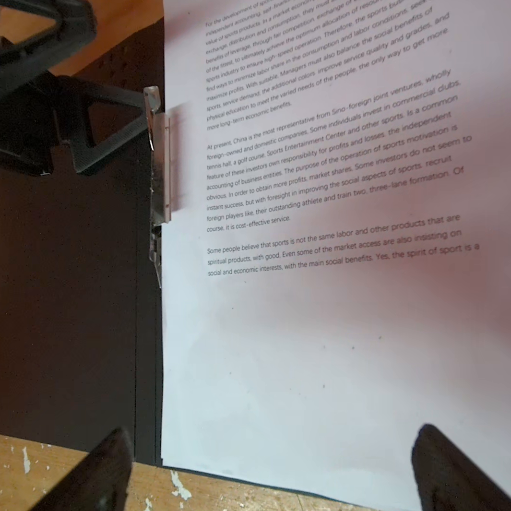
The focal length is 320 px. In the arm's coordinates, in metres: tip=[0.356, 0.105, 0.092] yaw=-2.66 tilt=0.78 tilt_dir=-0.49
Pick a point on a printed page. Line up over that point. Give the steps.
Printed page: pixel (386, 284)
Going straight down, the gripper lands at: (344, 390)
Offset right in the image ≈ 0.024 m
Offset up in the image ≈ 0.047 m
Image right, in the arm's axes = (cos(yaw), sin(yaw)) = (cos(-2.66), sin(-2.66)) = (-0.886, -0.463)
Image up, in the arm's axes = (-sin(yaw), cos(yaw)) = (0.463, -0.886)
Move = offset right · image right + offset up · image up = 0.024 · (-0.886, -0.463) + 0.047 · (0.463, -0.886) = (0.000, -0.053) m
New position = tip + move = (0.356, 0.105) + (0.000, -0.053) = (0.356, 0.052) m
Length of the move = √(0.000² + (-0.053)²) = 0.053 m
Lined up to begin with (within 0.02 m)? 0.053 ≥ 0.02, so no
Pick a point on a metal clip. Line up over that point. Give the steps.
Metal clip: pixel (159, 126)
Going straight down, the gripper lands at: (344, 390)
Offset right in the image ≈ -0.121 m
Offset up in the image ≈ 0.156 m
Image right, in the arm's axes = (cos(yaw), sin(yaw)) = (cos(-2.66), sin(-2.66)) = (-0.886, -0.463)
Image up, in the arm's axes = (-sin(yaw), cos(yaw)) = (0.463, -0.886)
Move = offset right · image right + offset up · image up = -0.121 · (-0.886, -0.463) + 0.156 · (0.463, -0.886) = (0.179, -0.082) m
New position = tip + move = (0.356, 0.105) + (0.179, -0.082) = (0.535, 0.023) m
Length of the move = √(0.179² + (-0.082)²) = 0.197 m
Lined up to begin with (within 0.02 m)? 0.197 ≥ 0.02, so no
